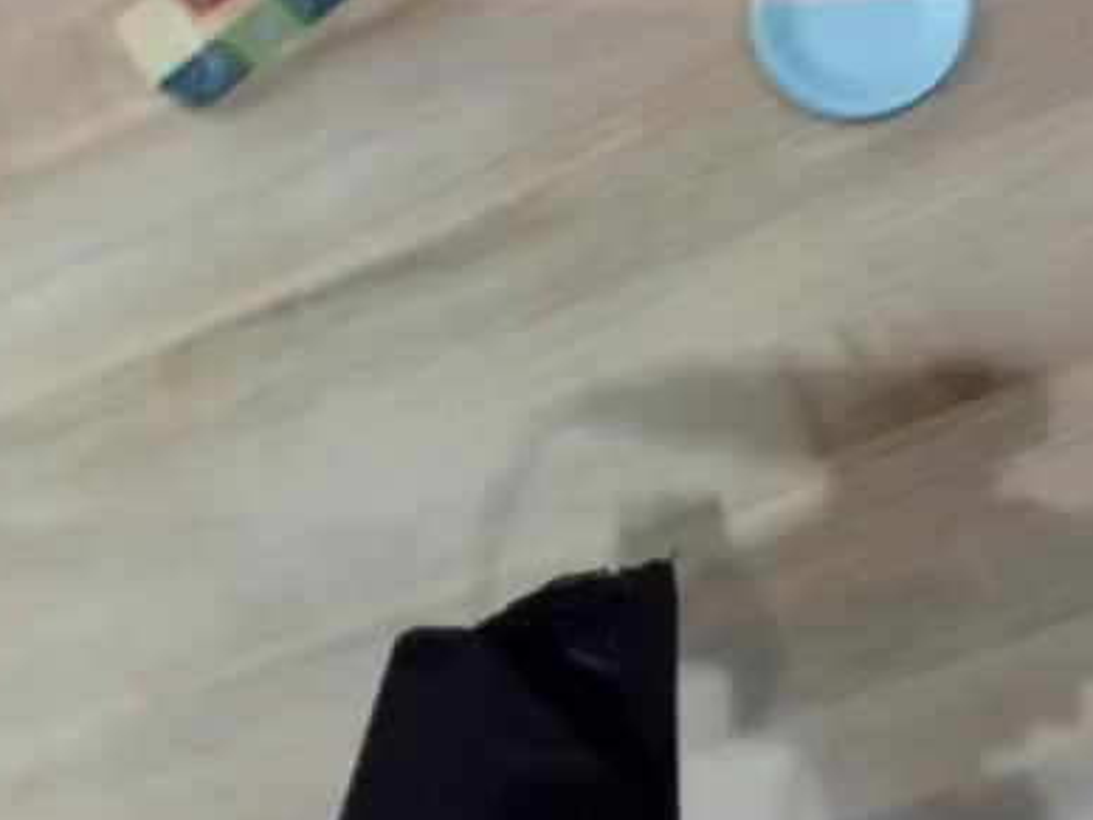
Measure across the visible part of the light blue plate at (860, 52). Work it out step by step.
True size ~ 7.2 cm
Edge pixels: (759, 57), (956, 57)
Size in the image = 956 - 759 = 197 px
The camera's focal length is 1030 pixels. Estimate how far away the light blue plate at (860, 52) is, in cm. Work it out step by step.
Distance = focal length * true size / size in the image = 1030 * 7.2 / 197 = 37.6 cm
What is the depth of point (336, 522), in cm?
41.4
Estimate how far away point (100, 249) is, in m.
0.42
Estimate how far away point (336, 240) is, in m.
0.41
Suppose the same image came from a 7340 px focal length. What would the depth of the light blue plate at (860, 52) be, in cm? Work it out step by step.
Distance = focal length * true size / size in the image = 7340 * 7.2 / 197 = 268.3 cm
